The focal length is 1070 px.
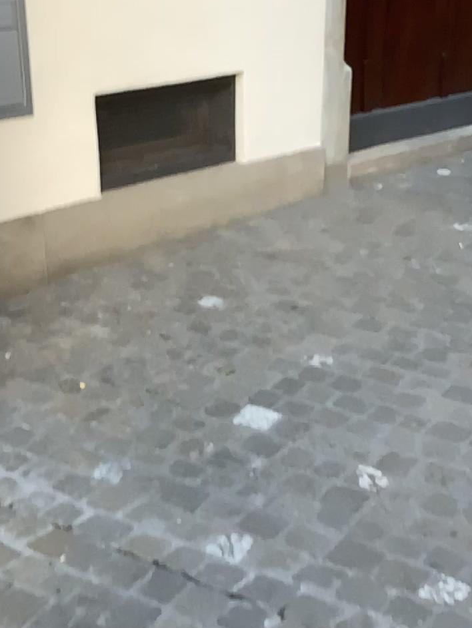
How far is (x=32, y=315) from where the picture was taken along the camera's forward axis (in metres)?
3.55

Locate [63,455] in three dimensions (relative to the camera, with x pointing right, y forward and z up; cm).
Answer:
(-44, 270, -36)

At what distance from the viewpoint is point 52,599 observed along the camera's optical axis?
2126 millimetres

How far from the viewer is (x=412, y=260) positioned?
408 centimetres

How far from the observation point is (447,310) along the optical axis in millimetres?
3601

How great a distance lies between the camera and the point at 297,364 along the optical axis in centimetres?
319

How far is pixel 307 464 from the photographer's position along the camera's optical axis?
2652mm

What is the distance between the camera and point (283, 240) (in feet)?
14.2

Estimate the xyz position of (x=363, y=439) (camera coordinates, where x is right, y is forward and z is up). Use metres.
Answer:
(0.33, 2.77, -0.33)

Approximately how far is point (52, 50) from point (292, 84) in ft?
4.33

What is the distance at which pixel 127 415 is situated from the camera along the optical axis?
9.51ft

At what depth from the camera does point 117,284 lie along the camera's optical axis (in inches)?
150

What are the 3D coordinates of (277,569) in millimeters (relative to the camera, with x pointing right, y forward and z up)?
(88, 2243, -542)
